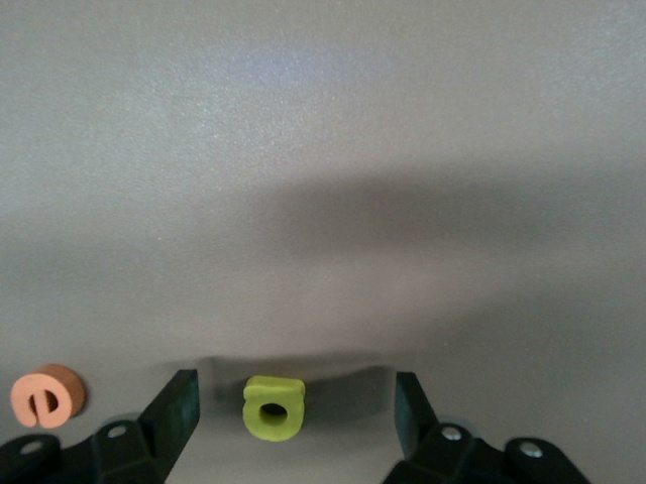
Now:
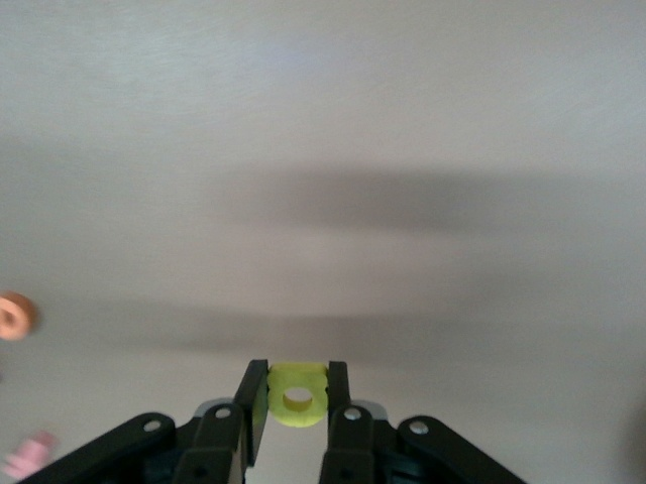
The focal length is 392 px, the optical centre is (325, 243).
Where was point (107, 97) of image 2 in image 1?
[127, 76]
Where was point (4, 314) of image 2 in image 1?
[46, 394]
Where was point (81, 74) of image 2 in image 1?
[90, 54]
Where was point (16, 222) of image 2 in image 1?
[43, 271]
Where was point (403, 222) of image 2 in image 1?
[566, 156]
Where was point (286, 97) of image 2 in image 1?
[364, 14]
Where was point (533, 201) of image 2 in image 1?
out of view
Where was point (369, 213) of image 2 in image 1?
[514, 154]
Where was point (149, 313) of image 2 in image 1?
[229, 362]
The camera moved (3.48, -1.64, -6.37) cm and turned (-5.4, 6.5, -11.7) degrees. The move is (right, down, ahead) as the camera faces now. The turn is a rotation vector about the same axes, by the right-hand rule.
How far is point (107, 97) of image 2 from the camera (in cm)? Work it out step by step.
Same point in image 1: (127, 76)
Lens distortion: small
Without the rotation = (127, 76) rotated by (5.4, -6.5, 11.7) degrees = (103, -29)
Shift in y = -29 - 97 = -126 px
Pixels from centre = -29 - 243 = -272 px
Depth = (focal length * move down - pixels from centre * move ahead) / shift = (392 * (-1.64) - (-272) * (-6.37)) / (-126) = (-642.88 - 1732.64) / (-126) = -2375.52 / (-126) = 18.9 cm
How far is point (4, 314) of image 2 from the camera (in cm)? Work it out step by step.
Same point in image 1: (46, 394)
Lens distortion: small
Without the rotation = (46, 394) rotated by (5.4, -6.5, 11.7) degrees = (-42, 298)
Shift in x = -42 - 4 = -46 px
Pixels from centre = -42 - 325 = -367 px
Depth = (focal length * move right - pixels from centre * move ahead) / shift = (392 * 3.48 - (-367) * (-6.37)) / (-46) = (1364.16 - 2337.79) / (-46) = -973.63 / (-46) = 21.2 cm
